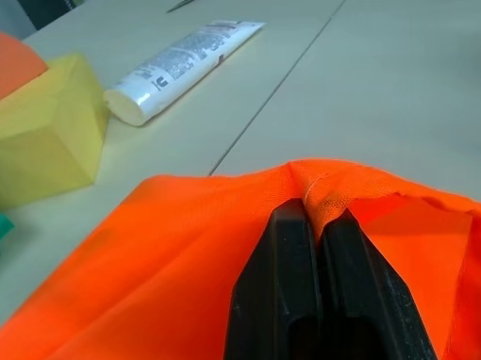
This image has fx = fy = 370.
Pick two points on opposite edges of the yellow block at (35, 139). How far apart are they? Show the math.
Actual size: about 7.9 cm
Edge pixels: (20, 88), (51, 194)
Size in the image = sqrt((51 - 20)^2 + (194 - 88)^2) = 110 px
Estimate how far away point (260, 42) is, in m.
0.344
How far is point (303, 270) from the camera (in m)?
0.067
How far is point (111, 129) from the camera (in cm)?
29.5
